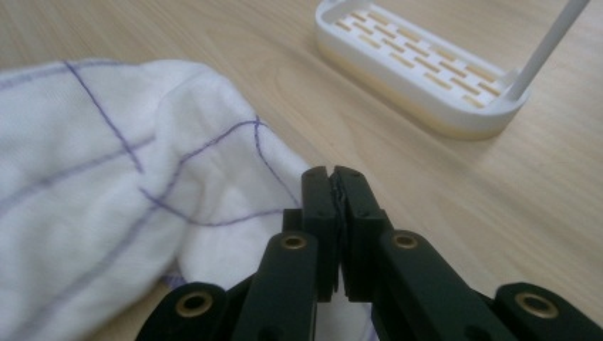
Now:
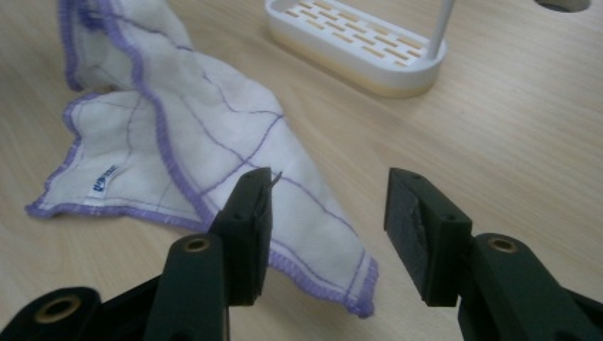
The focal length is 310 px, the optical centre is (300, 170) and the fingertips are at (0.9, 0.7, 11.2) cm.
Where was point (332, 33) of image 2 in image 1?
[389, 54]
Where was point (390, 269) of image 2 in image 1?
out of view
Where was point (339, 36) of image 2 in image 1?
[397, 58]
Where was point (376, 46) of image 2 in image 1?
[441, 74]
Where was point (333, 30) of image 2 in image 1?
[391, 50]
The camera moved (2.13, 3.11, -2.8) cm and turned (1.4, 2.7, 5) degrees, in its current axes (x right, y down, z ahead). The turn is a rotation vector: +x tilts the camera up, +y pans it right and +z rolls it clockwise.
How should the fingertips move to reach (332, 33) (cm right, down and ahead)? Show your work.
In image 1: (389, 54)
Lens distortion: small
Without the rotation = (389, 54) rotated by (-1.4, -2.7, -5) degrees = (363, 57)
Disparity in x = 363 - 332 = 31 px
Pixels from centre = 363 - 300 = 63 px
Depth = (focal length * move right - pixels from centre * move ahead) / disparity = (310 * 2.13 - 63 * (-2.8)) / 31 = (660.3 - (-176.4)) / 31 = 836.7 / 31 = 27.0 cm
Right of the camera = (x - centre x) * depth / focal length = (332 - 300) * 27.0 / 310 = 2.8 cm
Down from the camera = (y - centre y) * depth / focal length = (33 - 170) * 27.0 / 310 = -11.9 cm
From the fingertips = (right, down, depth) - fingertips = (2.8, -11.9, 27.0) - (0.9, 0.7, 11.2) = (1.9, -12.6, 15.8) cm
If I closed now, would that point be between the fingertips? no
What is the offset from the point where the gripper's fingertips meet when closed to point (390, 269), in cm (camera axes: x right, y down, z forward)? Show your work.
In image 1: out of view, so can't triangulate
Estimated depth ~ 16.5 cm
Right of the camera = (x - centre x) * depth / focal length = (390 - 300) * 16.5 / 310 = 4.8 cm
Down from the camera = (y - centre y) * depth / focal length = (269 - 170) * 16.5 / 310 = 5.3 cm
From the fingertips = (right, down, depth) - fingertips = (4.8, 5.3, 16.5) - (0.9, 0.7, 11.2) = (3.9, 4.6, 5.3) cm
If I closed now, would that point be between the fingertips? no
